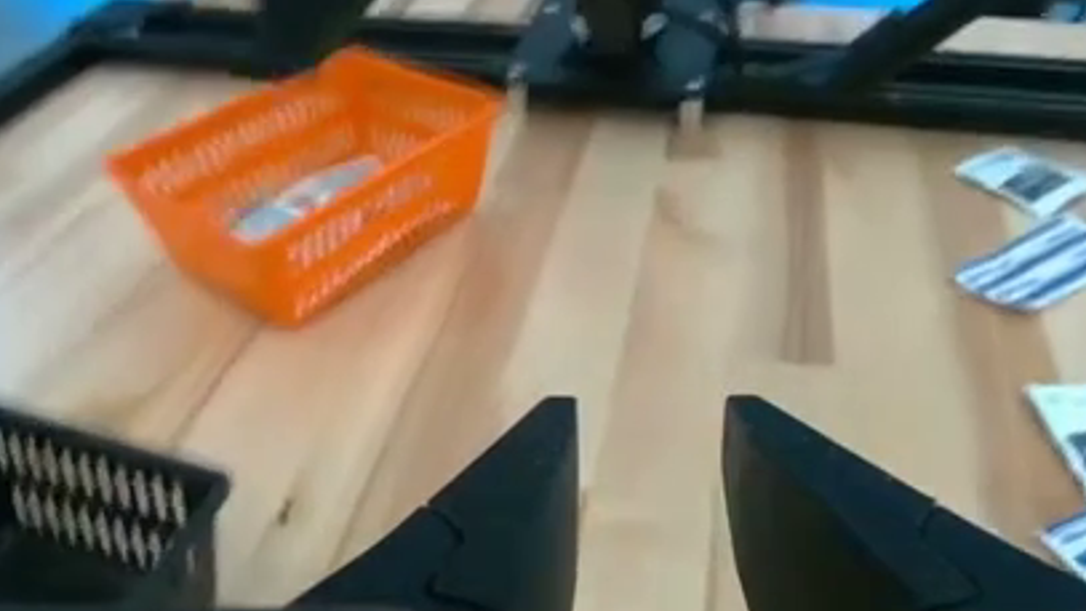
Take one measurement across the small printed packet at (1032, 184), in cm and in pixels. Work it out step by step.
True size ~ 5.9 cm
Opposite edges: (967, 162), (1075, 199)
Size in the image = sqrt((1075 - 967)**2 + (199 - 162)**2) = 114 px
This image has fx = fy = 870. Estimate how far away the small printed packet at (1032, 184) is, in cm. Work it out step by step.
Distance from the camera = focal length * true size / size in the image = 870 * 5.9 / 114 = 45.0 cm
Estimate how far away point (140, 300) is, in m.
0.402
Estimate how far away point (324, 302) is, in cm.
39.0
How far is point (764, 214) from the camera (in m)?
0.453
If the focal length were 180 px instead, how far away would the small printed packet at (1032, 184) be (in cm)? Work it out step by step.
Distance from the camera = focal length * true size / size in the image = 180 * 5.9 / 114 = 9.3 cm
